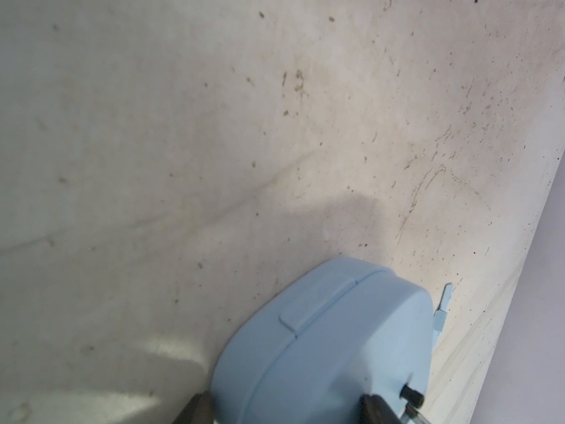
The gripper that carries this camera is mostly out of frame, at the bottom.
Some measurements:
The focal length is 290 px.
Reaching the alarm at <330, 360> means the fingers travel eleven millimetres right, twenty-five millimetres up and three millimetres back.
